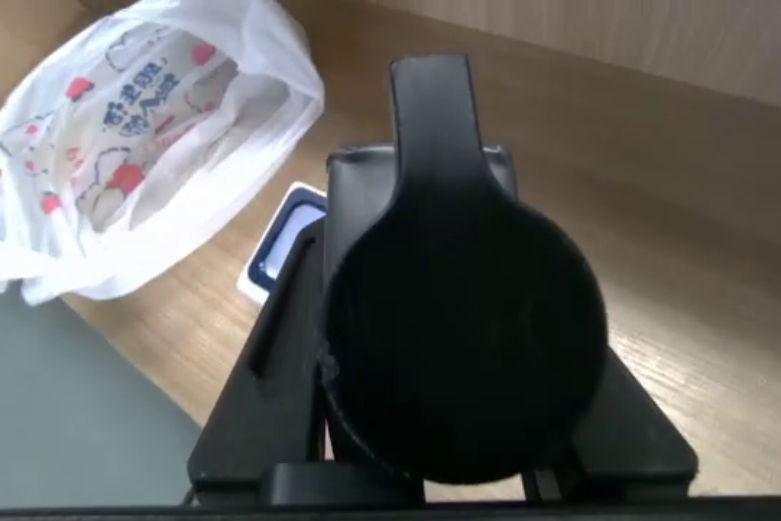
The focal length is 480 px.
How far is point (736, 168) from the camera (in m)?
0.384
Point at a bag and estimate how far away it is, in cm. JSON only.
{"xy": [142, 135], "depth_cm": 54.1}
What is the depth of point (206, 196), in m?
0.496
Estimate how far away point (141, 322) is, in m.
0.469
